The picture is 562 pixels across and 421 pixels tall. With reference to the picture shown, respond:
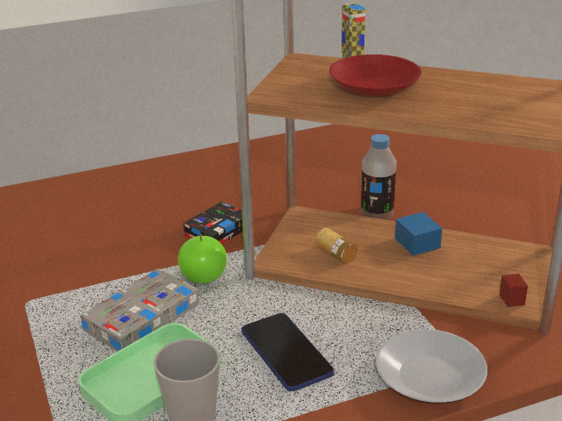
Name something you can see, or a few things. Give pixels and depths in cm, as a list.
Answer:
- battery (336, 245): 130.1 cm
- box (140, 310): 119.6 cm
- block (513, 289): 119.2 cm
- cup (188, 367): 104.4 cm

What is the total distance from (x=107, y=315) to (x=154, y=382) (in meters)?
0.14

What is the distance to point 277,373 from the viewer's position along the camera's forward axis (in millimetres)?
1109

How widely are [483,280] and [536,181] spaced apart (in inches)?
14.32

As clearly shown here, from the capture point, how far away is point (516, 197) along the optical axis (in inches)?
59.13

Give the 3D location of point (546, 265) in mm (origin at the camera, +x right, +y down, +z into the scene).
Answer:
(401, 83, 1294)

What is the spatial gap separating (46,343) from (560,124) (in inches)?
29.35

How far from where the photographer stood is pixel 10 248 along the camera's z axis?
1392 mm

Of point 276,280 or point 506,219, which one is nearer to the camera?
point 276,280

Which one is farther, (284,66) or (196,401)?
(284,66)

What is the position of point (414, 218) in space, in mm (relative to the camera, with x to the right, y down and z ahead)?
(209, 13, 1347)

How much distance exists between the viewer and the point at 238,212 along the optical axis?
142.4 centimetres

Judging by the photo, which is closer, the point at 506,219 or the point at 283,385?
the point at 283,385

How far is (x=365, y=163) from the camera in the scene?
1405 millimetres

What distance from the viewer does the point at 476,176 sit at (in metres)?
1.57

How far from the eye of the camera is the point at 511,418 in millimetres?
2352

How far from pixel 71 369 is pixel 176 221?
388mm

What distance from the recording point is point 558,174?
157.1cm
